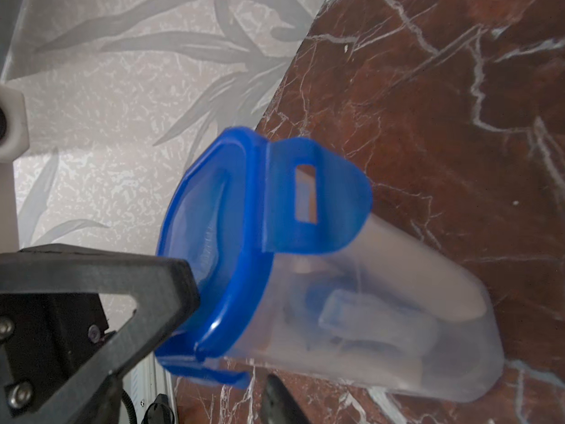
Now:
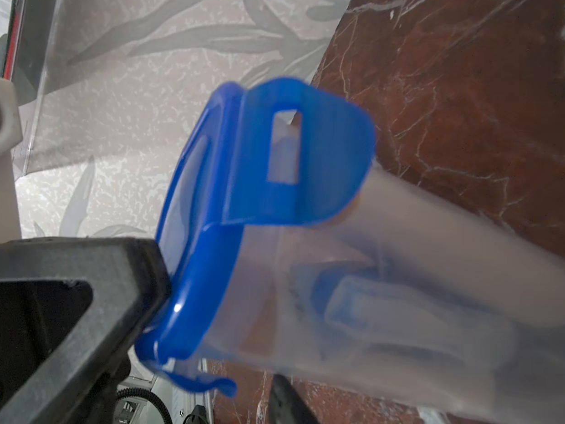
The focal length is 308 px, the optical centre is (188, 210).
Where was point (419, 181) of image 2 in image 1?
hidden
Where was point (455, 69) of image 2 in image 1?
[395, 104]
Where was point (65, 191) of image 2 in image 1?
[24, 182]
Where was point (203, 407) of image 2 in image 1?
[165, 396]
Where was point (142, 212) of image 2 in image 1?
[105, 208]
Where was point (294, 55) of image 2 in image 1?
[258, 69]
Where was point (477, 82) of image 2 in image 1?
[412, 118]
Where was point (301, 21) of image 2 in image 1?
[266, 39]
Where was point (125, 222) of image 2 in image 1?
[88, 217]
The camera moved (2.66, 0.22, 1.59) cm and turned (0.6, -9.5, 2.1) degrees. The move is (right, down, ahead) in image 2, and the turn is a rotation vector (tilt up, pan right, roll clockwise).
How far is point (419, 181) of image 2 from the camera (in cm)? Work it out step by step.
In image 1: hidden, so can't triangulate
Depth: about 19.0 cm
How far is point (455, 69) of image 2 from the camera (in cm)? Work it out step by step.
In image 1: (395, 104)
Lens distortion: small, but non-square pixels can throw off triangulation
Depth: about 19.0 cm
